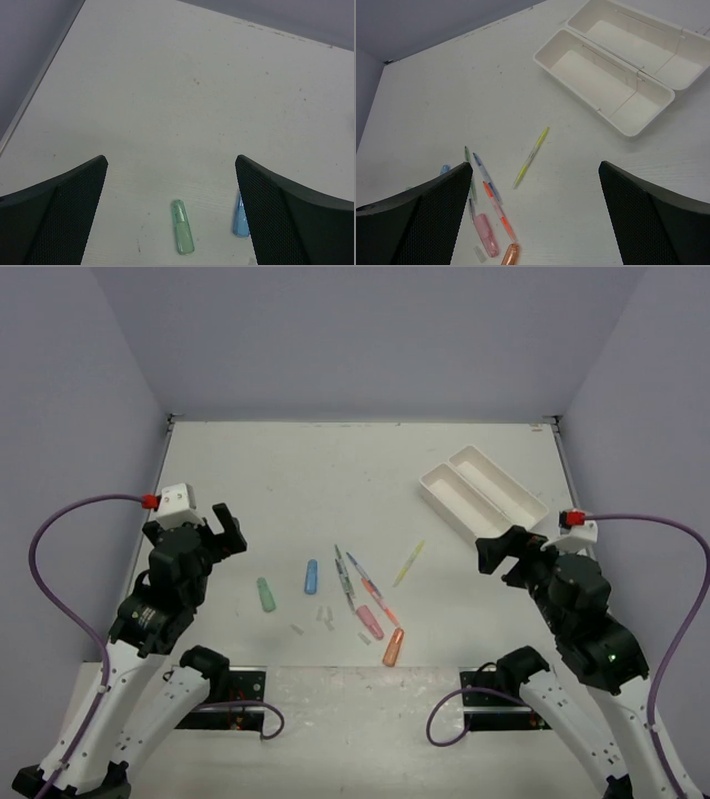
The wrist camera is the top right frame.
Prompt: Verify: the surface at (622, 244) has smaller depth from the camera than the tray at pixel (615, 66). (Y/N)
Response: Y

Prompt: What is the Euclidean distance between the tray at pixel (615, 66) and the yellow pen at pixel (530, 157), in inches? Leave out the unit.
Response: 9.3

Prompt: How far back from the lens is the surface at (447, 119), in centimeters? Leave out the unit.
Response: 59.8

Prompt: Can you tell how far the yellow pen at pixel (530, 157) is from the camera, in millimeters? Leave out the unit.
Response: 446

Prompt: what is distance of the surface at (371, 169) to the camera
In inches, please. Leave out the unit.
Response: 26.1

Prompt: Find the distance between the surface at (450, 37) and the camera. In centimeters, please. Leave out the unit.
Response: 76.4

